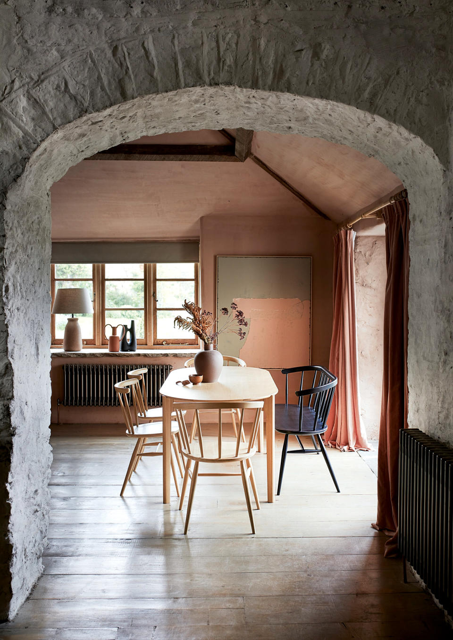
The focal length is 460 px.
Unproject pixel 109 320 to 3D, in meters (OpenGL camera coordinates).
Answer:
(-1.41, -0.01, -5.60)

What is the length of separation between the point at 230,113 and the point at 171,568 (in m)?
2.34

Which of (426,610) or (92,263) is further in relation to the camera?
(92,263)

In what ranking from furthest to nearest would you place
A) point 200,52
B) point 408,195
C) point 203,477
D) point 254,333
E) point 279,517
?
1. point 254,333
2. point 203,477
3. point 279,517
4. point 408,195
5. point 200,52

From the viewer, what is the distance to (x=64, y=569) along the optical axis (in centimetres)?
242

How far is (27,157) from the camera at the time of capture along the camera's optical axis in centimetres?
199

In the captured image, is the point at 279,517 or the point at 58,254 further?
the point at 58,254

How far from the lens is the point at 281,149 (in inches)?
162

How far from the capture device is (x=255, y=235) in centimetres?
512

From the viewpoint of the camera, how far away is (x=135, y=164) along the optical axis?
15.6ft

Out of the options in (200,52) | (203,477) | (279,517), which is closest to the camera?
(200,52)

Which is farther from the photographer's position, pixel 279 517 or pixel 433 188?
pixel 279 517

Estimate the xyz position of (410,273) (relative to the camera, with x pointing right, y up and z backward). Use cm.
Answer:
(96, 24, -243)

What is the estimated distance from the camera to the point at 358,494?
3.36 meters

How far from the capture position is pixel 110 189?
4.91 meters

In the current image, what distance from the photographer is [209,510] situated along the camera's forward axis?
10.2 ft

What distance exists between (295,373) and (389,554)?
8.79 ft

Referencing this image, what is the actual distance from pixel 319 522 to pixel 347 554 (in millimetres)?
378

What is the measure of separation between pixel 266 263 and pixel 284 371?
1.44 m

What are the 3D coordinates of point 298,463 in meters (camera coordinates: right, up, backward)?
(0.62, -1.24, -4.01)

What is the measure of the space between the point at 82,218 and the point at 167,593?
13.3 ft

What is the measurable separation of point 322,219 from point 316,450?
2700mm

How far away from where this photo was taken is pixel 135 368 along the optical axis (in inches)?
207
